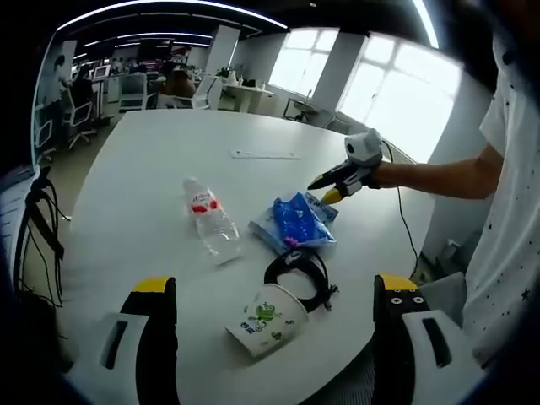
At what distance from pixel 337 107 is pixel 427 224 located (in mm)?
2643

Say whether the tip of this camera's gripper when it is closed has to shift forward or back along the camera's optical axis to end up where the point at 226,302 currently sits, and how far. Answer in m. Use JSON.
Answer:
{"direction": "forward", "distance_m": 0.087}

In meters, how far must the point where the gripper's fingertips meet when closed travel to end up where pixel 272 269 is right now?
0.154

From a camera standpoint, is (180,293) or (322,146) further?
(322,146)

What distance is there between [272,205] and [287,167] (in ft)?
0.736

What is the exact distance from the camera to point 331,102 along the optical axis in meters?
2.714

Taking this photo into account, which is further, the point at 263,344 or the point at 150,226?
the point at 150,226

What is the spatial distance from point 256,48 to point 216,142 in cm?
595.8

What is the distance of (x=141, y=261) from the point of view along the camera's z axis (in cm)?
20.1

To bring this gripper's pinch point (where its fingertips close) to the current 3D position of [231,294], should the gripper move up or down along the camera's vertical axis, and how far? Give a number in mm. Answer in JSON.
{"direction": "down", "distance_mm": 83}

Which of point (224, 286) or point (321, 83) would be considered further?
point (321, 83)

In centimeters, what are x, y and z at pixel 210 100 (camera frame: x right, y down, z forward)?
(-105.3, -162.8, 244.4)

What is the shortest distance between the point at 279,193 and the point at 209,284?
29.1cm

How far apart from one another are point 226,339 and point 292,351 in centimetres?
9.0

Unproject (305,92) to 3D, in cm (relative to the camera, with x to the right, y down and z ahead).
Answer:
(63.4, -228.3, 322.6)

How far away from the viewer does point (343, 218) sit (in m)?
0.462

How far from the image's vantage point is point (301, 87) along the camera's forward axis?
128.76 inches

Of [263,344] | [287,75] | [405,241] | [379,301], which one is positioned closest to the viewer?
[379,301]

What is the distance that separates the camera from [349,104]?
8.218 ft

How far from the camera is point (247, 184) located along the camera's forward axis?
0.442 meters

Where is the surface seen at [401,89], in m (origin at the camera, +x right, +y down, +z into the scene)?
(1.837, -1.610, 1.713)

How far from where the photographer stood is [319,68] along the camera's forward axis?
2.801 m

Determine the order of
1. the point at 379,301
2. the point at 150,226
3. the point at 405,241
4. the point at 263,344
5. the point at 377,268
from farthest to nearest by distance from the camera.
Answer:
1. the point at 405,241
2. the point at 377,268
3. the point at 150,226
4. the point at 263,344
5. the point at 379,301

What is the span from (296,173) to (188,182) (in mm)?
359

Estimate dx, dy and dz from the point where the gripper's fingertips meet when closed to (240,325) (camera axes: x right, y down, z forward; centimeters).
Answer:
(-3.4, 8.3, 3.0)

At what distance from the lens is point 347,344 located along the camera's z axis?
0.195 metres

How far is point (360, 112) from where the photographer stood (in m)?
2.383
